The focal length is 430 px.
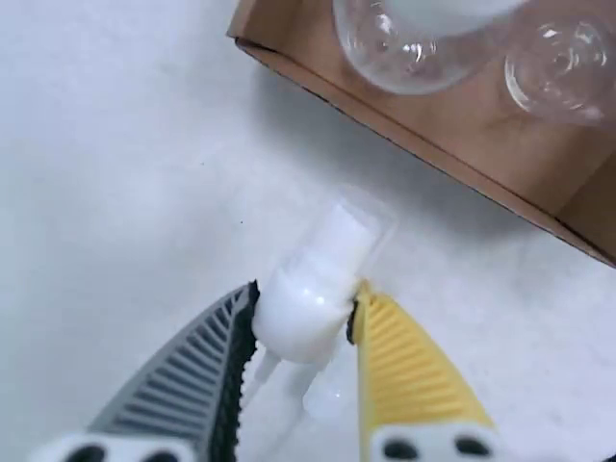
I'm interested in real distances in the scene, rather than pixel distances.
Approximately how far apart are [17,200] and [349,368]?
0.629 ft

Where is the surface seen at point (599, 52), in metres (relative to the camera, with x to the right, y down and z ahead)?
(0.111, -0.069, 0.165)

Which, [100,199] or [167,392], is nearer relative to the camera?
[167,392]

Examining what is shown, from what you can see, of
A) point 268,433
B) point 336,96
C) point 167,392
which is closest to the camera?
point 167,392

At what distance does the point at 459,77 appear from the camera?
0.176 meters

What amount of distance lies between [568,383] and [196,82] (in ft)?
0.746

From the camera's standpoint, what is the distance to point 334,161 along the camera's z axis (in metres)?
0.196

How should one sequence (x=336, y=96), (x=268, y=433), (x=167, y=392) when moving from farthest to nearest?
(x=268, y=433) > (x=336, y=96) > (x=167, y=392)

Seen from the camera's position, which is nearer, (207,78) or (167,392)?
(167,392)

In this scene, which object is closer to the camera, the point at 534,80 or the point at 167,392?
the point at 167,392

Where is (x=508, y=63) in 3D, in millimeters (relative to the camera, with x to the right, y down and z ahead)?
(79, -67, 173)

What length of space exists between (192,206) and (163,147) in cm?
3.0

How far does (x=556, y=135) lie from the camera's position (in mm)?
179

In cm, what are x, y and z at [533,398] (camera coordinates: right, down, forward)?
(11.2, 8.4, 21.8)

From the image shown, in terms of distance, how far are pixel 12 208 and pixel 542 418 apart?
0.958 ft

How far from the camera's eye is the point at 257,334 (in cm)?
12.0

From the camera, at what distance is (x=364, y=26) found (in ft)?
0.572

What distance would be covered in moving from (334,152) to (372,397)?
0.126m

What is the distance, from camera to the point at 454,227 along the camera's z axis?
198mm

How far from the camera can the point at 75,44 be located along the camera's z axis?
7.76 inches

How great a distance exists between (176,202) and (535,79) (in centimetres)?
16.6

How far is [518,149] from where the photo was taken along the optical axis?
18.2 cm

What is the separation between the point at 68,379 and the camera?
0.252m
